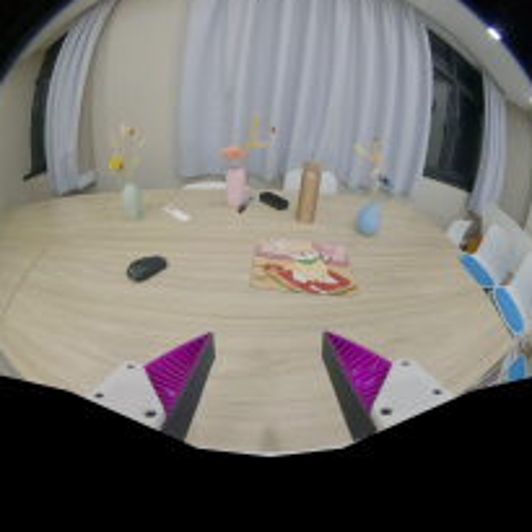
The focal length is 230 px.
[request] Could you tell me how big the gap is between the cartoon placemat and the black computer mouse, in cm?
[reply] 21
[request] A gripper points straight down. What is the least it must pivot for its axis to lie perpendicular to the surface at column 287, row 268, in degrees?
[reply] 1
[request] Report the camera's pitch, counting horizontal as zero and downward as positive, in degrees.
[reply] 39
